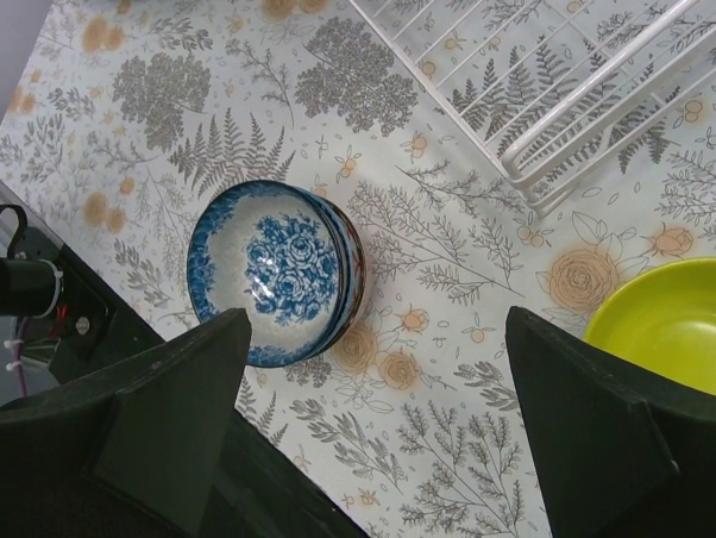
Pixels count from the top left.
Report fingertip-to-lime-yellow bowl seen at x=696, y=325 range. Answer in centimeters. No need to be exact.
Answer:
19 centimeters
